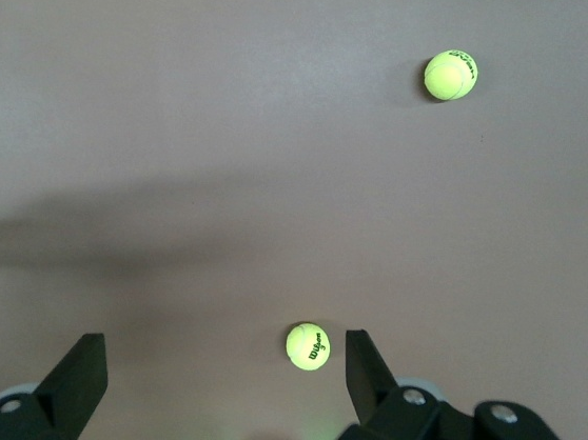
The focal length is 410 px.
How wide is the tennis ball, so I know how far to open the claw?
2.7 inches
Report the depth value at the tennis ball.
24.4 inches
